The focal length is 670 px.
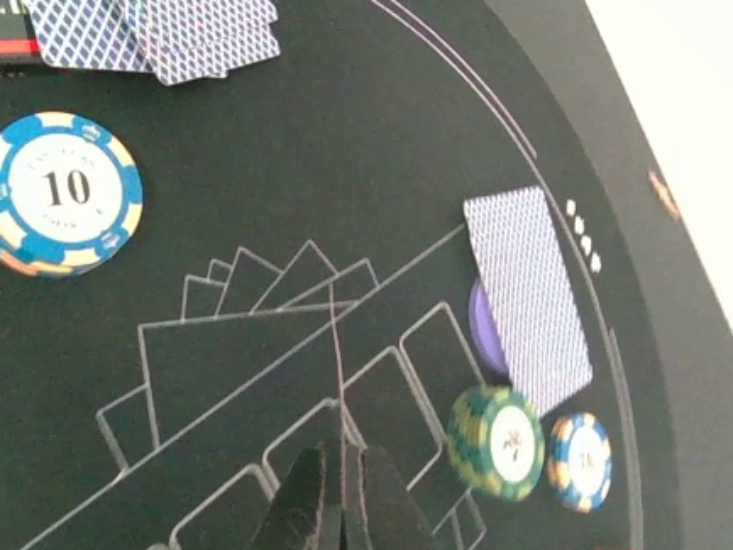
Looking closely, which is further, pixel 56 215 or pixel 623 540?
pixel 623 540

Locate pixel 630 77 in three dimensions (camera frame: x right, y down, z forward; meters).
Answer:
(0.167, -0.126, 0.427)

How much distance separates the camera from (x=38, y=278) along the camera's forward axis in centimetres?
16.5

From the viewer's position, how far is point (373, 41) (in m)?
0.269

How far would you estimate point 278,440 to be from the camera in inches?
8.11

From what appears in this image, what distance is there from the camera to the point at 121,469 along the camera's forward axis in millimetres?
171

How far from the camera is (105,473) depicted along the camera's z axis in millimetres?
168

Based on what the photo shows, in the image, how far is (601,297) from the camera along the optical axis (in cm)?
35.3

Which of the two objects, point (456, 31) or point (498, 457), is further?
point (456, 31)

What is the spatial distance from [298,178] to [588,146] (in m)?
0.211

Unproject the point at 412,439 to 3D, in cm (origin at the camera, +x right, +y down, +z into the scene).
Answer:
(1.6, 5.9, 24.4)

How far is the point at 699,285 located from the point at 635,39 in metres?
0.162

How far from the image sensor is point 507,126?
324 mm

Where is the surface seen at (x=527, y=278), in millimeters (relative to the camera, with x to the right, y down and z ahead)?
(72, 1, 303)

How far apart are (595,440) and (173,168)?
0.723 ft

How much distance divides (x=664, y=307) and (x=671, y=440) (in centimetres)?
7.7

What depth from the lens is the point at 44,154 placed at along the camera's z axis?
0.517ft

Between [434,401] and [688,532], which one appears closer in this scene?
[434,401]

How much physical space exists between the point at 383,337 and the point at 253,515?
79 mm

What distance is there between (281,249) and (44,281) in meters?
0.077

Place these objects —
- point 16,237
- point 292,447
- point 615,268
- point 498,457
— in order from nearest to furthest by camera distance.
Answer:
point 16,237 → point 292,447 → point 498,457 → point 615,268

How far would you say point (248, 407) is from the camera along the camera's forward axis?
0.657 feet

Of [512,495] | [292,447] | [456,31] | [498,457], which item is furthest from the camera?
[456,31]
